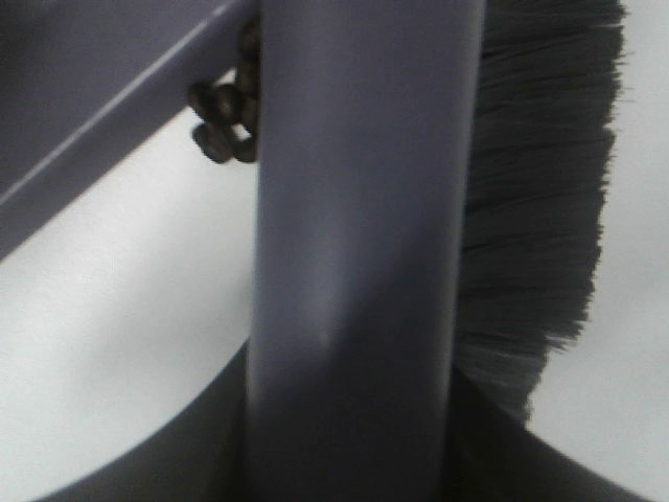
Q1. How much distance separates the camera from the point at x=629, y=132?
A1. 5.0 inches

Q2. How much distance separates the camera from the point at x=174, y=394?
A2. 5.6 inches

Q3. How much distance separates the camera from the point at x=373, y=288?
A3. 2.8 inches

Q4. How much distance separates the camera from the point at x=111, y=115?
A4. 4.6 inches

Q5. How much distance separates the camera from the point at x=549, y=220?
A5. 5.2 inches

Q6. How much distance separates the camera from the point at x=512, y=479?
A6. 2.5 inches

